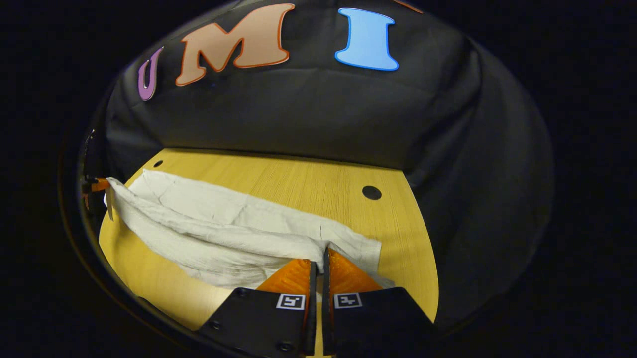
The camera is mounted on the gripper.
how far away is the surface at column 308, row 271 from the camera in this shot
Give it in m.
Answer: 0.099 metres.
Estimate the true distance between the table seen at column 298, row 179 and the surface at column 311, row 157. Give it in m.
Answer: 0.114 metres.
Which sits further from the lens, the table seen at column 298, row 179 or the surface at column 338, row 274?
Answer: The table seen at column 298, row 179.
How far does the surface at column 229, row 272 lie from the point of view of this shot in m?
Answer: 0.165 metres.
